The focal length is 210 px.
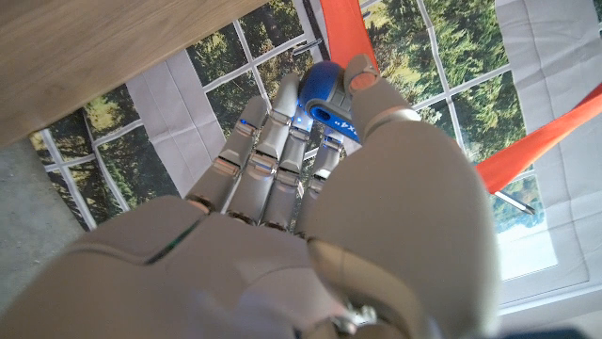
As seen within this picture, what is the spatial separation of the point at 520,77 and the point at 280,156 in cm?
51.8

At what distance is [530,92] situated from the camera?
393 mm

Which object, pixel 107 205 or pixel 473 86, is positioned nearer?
pixel 473 86

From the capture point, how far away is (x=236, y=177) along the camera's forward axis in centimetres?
11.8

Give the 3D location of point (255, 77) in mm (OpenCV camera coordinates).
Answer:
(-101, -187, 427)

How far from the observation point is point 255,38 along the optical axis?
1.360 ft

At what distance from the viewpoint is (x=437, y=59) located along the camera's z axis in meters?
0.40

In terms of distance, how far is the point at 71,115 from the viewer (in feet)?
1.54

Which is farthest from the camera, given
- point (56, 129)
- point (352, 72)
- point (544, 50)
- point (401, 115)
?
point (56, 129)

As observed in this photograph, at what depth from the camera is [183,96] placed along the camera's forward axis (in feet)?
1.45

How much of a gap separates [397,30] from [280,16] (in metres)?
0.22

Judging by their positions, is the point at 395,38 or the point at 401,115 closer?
the point at 401,115

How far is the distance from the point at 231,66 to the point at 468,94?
46.9 cm

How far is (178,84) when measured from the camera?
43.9 centimetres

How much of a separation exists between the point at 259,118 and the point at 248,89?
0.33 m

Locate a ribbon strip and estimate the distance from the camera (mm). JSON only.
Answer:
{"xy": [348, 34], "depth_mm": 144}

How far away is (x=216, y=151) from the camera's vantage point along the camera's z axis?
463mm

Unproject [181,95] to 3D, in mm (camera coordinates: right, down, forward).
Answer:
(-262, -159, 443)

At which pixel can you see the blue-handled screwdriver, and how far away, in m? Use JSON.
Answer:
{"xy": [324, 94], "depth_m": 0.121}
